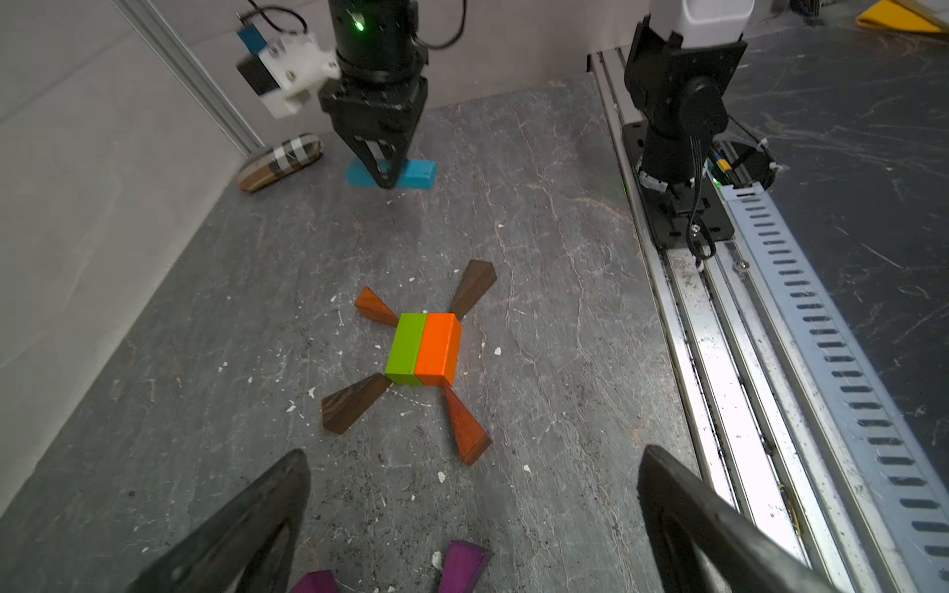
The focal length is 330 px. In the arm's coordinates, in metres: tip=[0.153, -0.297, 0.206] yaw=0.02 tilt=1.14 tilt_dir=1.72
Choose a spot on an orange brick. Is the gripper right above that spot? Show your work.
Orange brick: pixel (436, 363)
Spot straight below the gripper: (544, 521)
Offset right in the image ≈ -0.079 m
Offset up in the image ≈ 0.112 m
Image right, in the arm's axes = (cos(yaw), sin(yaw)) = (cos(0.02), sin(0.02)) = (1.000, 0.020)
Image up, in the arm's axes = (-sin(yaw), cos(yaw)) = (-0.020, 1.000)
Move = offset right × image right + offset up × image up = -0.079 × (1.000, 0.020) + 0.112 × (-0.020, 1.000) = (-0.081, 0.110) m
New position = tip + move = (0.153, -0.297) + (-0.081, 0.110) = (0.072, -0.187) m
Distance to move = √((-0.081)² + 0.110²) = 0.137 m
Lined up (within 0.02 m)? 0.137 ≥ 0.02, so no
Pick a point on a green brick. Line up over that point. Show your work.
Green brick: pixel (400, 367)
Spot straight below the gripper: (544, 521)
Offset right in the image ≈ -0.114 m
Offset up in the image ≈ 0.111 m
Image right, in the arm's axes = (cos(yaw), sin(yaw)) = (cos(0.02), sin(0.02)) = (1.000, 0.020)
Image up, in the arm's axes = (-sin(yaw), cos(yaw)) = (-0.020, 1.000)
Move = offset right × image right + offset up × image up = -0.114 × (1.000, 0.020) + 0.111 × (-0.020, 1.000) = (-0.116, 0.109) m
New position = tip + move = (0.153, -0.297) + (-0.116, 0.109) = (0.037, -0.188) m
Distance to move = √((-0.116)² + 0.109²) = 0.159 m
Lined up before moving (within 0.02 m)? 0.159 ≥ 0.02, so no
